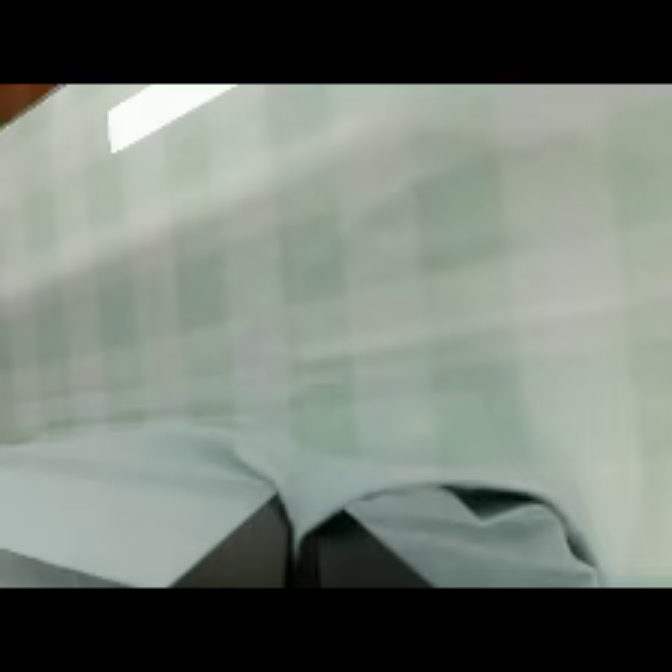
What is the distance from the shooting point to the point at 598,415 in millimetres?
268

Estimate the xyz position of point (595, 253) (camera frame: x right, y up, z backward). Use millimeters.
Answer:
(117, 46, -266)

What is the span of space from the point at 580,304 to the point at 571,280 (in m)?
0.010

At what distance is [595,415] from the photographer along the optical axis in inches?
10.59

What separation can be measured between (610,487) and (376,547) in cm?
15.7

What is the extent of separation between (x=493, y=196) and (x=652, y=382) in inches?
3.85

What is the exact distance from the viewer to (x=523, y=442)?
0.943 feet

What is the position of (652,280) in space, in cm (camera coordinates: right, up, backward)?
(13.3, 3.4, -25.4)

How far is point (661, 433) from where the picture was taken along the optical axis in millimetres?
255

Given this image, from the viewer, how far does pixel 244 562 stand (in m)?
0.141

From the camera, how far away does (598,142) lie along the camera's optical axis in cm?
26.4

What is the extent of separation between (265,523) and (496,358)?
0.164 meters

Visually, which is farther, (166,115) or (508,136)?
(166,115)

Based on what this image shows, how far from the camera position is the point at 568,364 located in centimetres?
27.4

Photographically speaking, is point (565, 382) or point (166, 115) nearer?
point (565, 382)

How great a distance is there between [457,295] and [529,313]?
0.033 meters

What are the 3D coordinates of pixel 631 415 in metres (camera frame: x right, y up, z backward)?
(0.129, -0.016, -0.261)

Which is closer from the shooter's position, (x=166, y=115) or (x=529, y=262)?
(x=529, y=262)

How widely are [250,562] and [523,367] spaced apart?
7.22 inches

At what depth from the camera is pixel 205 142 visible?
39.1 centimetres

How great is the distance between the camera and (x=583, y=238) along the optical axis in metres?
0.268
